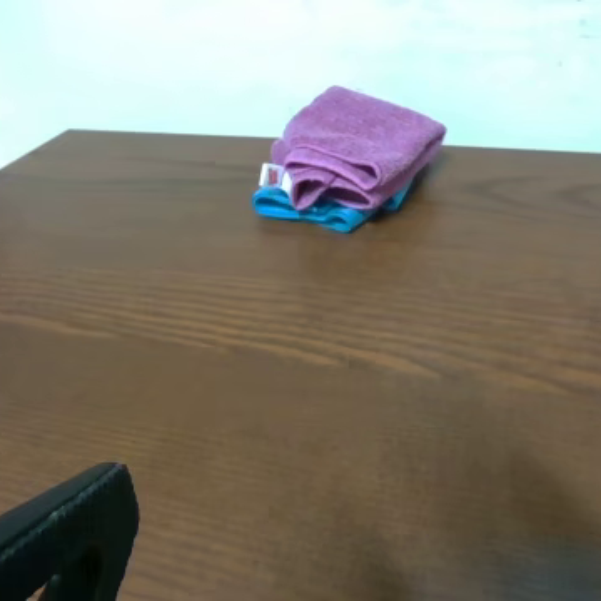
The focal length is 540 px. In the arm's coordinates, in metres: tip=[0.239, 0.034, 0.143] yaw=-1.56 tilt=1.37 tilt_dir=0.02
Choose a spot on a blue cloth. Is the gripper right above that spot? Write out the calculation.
Blue cloth: pixel (292, 211)
Going straight down, the gripper lands: below the picture
Gap right in the picture ≈ -0.081 m
Gap up in the picture ≈ 0.370 m
Picture right, in the arm's axes = (cos(yaw), sin(yaw)) = (cos(-1.56), sin(-1.56)) = (0.011, -1.000)
Picture up, in the arm's axes = (-sin(yaw), cos(yaw)) = (1.000, 0.011)
Move = gap right · picture right + gap up · picture up = -0.081 · (0.011, -1.000) + 0.370 · (1.000, 0.011) = (0.369, 0.085) m
New position = tip + move = (0.239, 0.034) + (0.369, 0.085) = (0.608, 0.119) m
Distance to move = √(0.369² + 0.085²) = 0.379 m
Lined up (within 0.02 m)? 0.379 ≥ 0.02, so no
